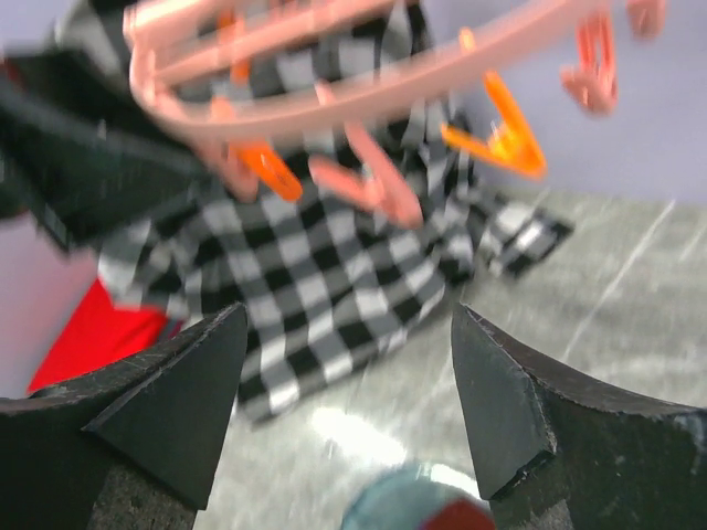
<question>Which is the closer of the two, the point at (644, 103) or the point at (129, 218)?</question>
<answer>point at (129, 218)</answer>
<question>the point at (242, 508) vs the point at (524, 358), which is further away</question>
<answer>point at (242, 508)</answer>
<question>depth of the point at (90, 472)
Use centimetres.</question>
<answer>6.6</answer>
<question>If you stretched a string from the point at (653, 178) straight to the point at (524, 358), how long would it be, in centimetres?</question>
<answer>55.7</answer>
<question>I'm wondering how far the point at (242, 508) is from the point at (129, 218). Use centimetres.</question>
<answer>40.8</answer>
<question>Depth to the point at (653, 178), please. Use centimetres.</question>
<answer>53.1</answer>
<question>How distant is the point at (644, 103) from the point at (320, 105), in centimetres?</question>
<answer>45.1</answer>
